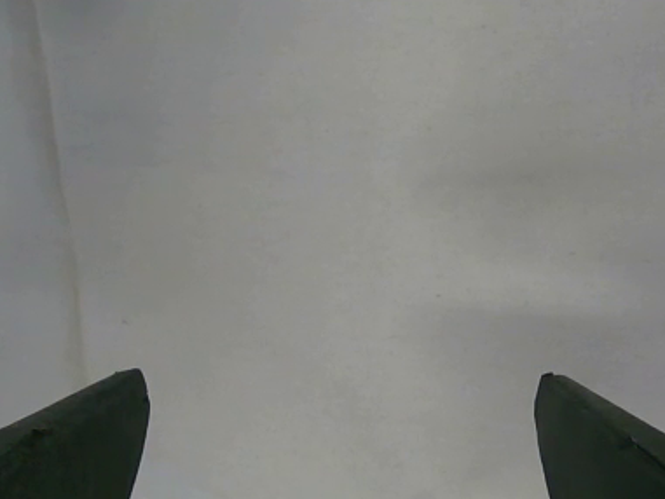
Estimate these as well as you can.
Out of the surface at [107, 444] and the surface at [49, 81], which is closer in?
surface at [107, 444]
Which is farther from the spot the photo was taken from, the surface at [166, 417] or the surface at [559, 60]?
surface at [166, 417]
Please tell me the depth of the surface at [444, 23] as seen from the camera. (Unit: centimetres) Just the number.
21
Which of the two, the surface at [205, 91] or the surface at [30, 491], is further from the camera?
surface at [205, 91]
